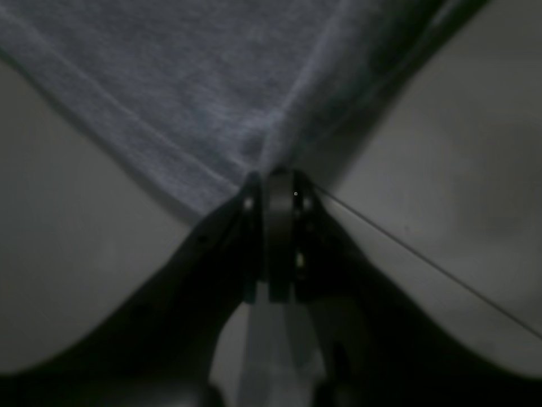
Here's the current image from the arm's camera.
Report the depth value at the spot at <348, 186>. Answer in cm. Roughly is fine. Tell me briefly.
The spot at <348, 186> is at a depth of 12 centimeters.
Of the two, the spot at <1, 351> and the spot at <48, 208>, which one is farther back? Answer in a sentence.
From the camera's viewpoint, the farther of the spot at <1, 351> and the spot at <48, 208> is the spot at <1, 351>.
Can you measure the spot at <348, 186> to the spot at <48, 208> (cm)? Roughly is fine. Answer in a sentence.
Between the spot at <348, 186> and the spot at <48, 208>, the distance is 16 centimeters.
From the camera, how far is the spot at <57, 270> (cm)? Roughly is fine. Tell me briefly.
The spot at <57, 270> sits 18 centimeters from the camera.
